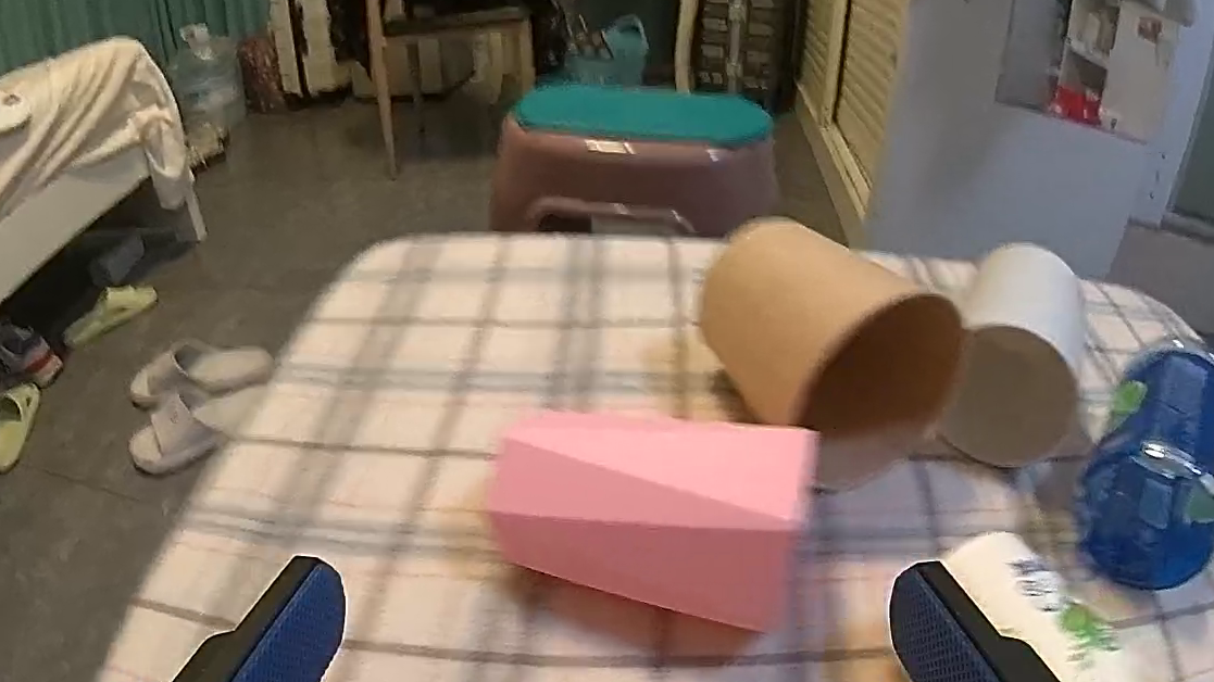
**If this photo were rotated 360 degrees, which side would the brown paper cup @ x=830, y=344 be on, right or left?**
Right.

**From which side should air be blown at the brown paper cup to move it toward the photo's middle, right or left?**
Right.

